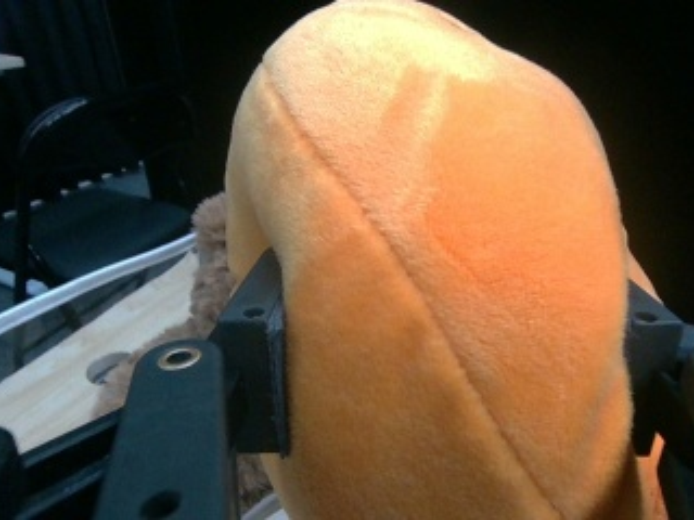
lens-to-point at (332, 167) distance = 7.4 centimeters.
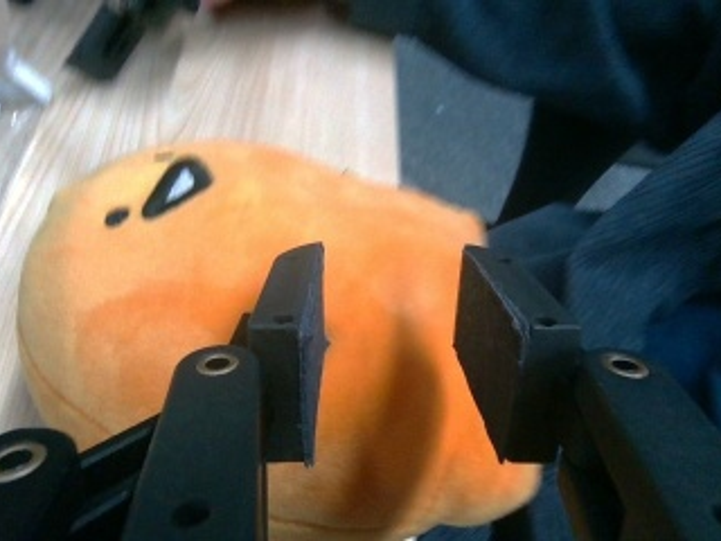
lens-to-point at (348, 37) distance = 33.0 centimeters.
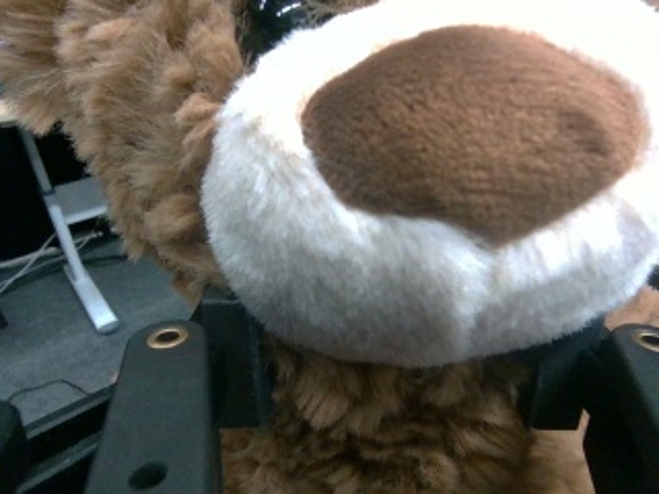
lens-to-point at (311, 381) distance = 8.1 centimeters.
